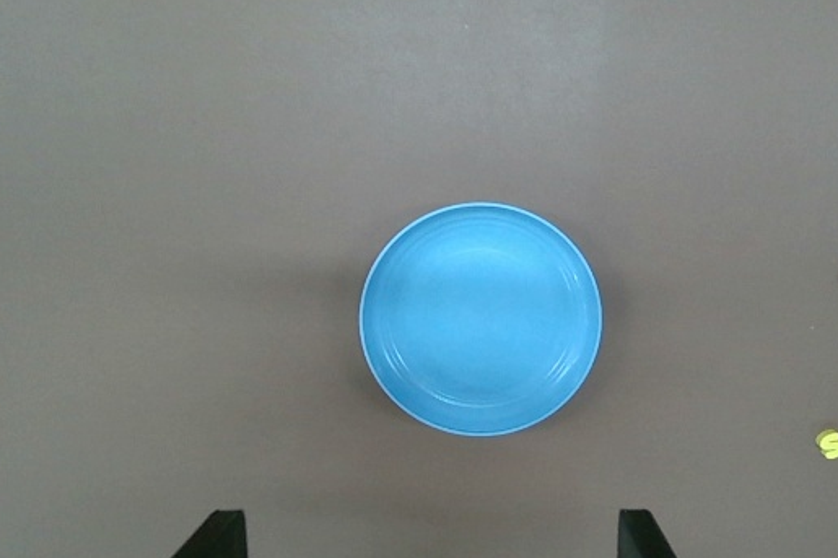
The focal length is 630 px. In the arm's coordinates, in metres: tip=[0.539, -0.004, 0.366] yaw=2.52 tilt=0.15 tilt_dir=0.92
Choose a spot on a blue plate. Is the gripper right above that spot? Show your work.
Blue plate: at (480, 309)
Spot straight below the gripper: (463, 254)
Gap right in the image ≈ 0.014 m
Gap up in the image ≈ -0.048 m
Image right, in the arm's axes = (cos(yaw), sin(yaw)) = (cos(2.52), sin(2.52)) = (-0.813, 0.582)
Image up, in the arm's axes = (-sin(yaw), cos(yaw)) = (-0.582, -0.813)
Move = gap right × image right + gap up × image up = 0.014 × (-0.813, 0.582) + (-0.048) × (-0.582, -0.813) = (0.017, 0.047) m
New position = tip + move = (0.539, -0.004) + (0.017, 0.047) = (0.556, 0.043) m
Distance to move = √(0.017² + 0.047²) = 0.050 m
Lined up (within 0.02 m)? 0.050 ≥ 0.02, so no
